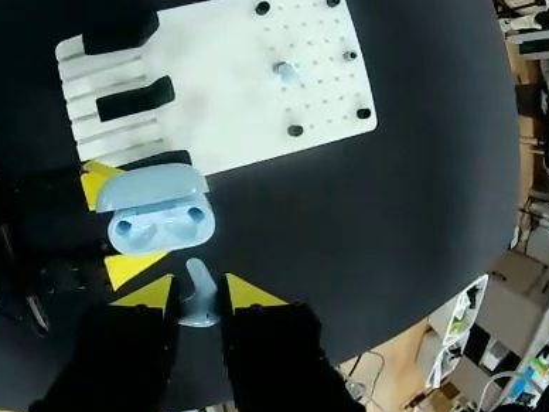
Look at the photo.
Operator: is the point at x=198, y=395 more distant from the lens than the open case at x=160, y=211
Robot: yep
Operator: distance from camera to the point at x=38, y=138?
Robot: About 20.8 cm from the camera.
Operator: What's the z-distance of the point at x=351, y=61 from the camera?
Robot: It's roughly 27.8 cm from the lens.
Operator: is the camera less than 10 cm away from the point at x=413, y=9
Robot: nope
